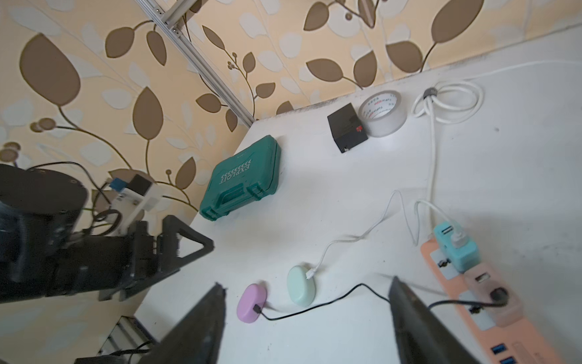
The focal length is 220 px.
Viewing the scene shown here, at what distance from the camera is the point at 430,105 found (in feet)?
1.36

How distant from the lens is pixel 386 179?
1.334 feet

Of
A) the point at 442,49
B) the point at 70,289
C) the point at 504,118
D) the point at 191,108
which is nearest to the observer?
the point at 70,289

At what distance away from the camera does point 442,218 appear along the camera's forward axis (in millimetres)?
313

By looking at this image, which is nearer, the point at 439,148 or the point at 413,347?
the point at 413,347

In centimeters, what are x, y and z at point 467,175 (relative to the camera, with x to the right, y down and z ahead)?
(27.1, -0.9, 32.5)

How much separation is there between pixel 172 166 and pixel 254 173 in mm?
360

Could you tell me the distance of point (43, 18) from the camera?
0.56 meters

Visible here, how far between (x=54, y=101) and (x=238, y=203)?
504 millimetres

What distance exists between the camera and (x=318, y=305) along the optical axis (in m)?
0.36

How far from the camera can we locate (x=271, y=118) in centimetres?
87.2

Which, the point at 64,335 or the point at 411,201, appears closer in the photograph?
the point at 411,201

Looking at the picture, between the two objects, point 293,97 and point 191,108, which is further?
point 191,108

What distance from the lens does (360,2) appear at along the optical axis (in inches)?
19.01

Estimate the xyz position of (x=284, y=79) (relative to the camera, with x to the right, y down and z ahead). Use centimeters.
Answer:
(-1.9, -32.0, 73.1)

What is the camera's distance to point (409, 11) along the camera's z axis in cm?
46.4

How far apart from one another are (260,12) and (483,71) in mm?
552

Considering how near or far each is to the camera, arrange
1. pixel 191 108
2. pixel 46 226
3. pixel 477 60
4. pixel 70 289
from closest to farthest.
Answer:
pixel 46 226
pixel 70 289
pixel 477 60
pixel 191 108

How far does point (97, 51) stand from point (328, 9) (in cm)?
63.9

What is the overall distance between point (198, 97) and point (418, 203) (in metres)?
0.82

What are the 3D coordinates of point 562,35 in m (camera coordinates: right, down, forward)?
(0.493, -0.248, 0.358)

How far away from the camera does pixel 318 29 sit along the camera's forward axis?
563 mm

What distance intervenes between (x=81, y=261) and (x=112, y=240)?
33mm
